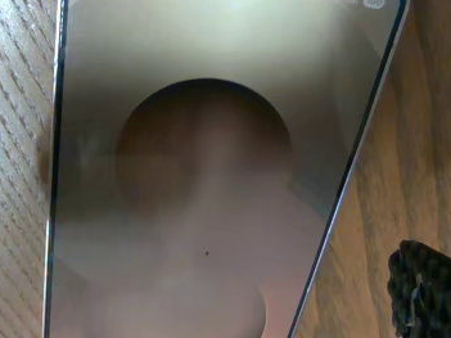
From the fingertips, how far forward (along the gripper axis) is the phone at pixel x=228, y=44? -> ~3.2cm.
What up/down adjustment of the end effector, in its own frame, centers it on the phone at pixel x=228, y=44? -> Up 4.2cm.
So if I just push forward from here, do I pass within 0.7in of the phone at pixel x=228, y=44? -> No.
